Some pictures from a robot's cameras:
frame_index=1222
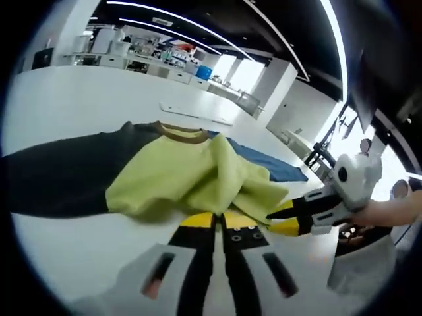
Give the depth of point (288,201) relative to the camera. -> Roughly 20 cm from the viewpoint.
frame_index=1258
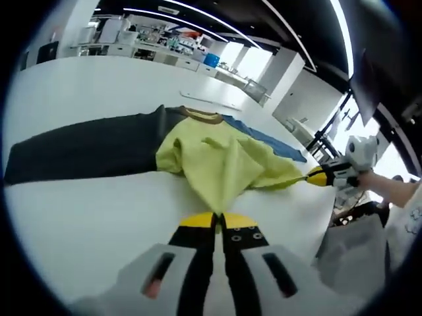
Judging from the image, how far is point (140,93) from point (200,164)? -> Around 30 cm, point to point.
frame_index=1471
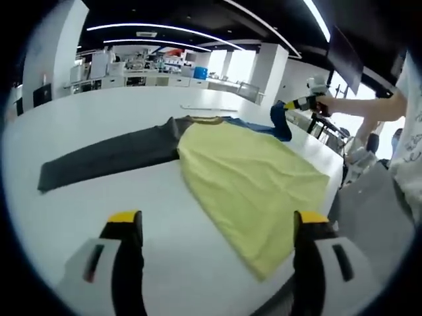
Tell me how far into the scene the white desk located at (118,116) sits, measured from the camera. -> 36 cm.
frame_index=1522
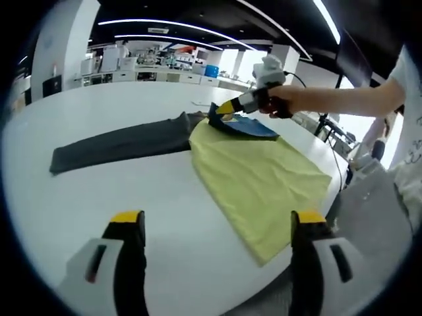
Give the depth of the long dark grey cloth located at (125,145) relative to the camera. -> About 24 cm.
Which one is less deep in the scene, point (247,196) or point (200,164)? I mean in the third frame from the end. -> Point (200,164), it seems.
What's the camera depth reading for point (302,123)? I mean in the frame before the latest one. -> The depth is 220 cm.
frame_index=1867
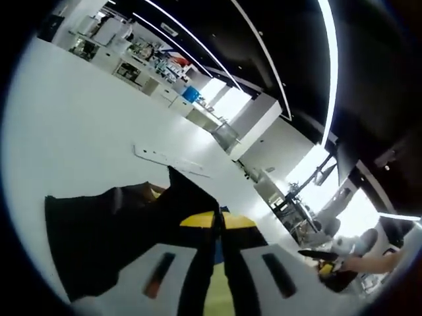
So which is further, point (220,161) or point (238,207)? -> Point (220,161) is the more distant one.
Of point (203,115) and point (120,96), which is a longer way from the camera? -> It's point (203,115).
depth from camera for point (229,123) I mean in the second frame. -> Point (229,123) sits about 41 cm away.
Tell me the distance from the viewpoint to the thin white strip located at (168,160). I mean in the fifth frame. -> It's roughly 39 cm from the lens.
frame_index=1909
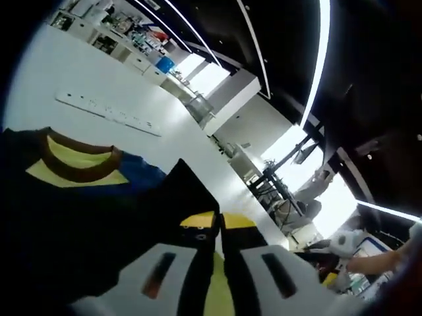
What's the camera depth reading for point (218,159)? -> 64 cm.
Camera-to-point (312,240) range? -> It's roughly 322 cm from the lens.
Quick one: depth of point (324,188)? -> Roughly 178 cm.
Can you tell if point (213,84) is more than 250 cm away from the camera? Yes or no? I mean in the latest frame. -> Yes.
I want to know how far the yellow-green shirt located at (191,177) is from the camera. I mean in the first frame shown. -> Approximately 16 cm.
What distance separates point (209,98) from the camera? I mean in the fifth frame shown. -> Around 587 cm.
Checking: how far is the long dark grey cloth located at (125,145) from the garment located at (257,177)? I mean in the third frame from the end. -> Approximately 27 cm.
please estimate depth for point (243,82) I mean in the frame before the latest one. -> 506 cm or so.
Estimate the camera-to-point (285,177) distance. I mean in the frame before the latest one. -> Close to 446 cm.
